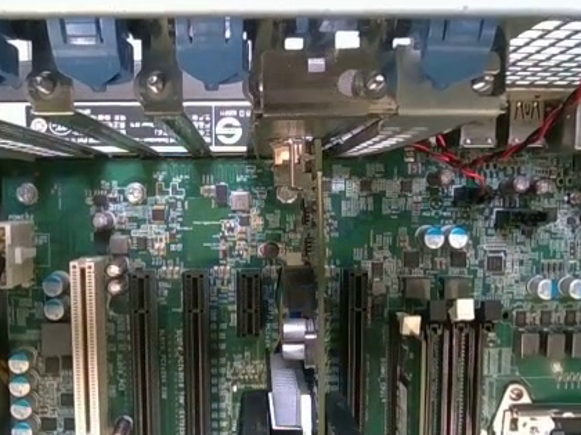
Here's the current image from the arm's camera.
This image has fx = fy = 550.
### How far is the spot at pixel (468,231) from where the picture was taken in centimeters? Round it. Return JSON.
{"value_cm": 22}

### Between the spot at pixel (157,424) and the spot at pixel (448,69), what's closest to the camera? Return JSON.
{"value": "spot at pixel (448,69)"}

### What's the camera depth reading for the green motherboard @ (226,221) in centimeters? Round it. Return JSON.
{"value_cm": 21}

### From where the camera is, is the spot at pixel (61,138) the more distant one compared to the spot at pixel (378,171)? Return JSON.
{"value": false}

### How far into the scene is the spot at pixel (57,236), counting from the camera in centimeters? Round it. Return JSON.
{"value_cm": 20}

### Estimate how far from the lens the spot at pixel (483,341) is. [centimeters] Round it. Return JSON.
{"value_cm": 22}

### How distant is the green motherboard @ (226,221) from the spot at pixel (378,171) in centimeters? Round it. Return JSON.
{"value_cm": 6}

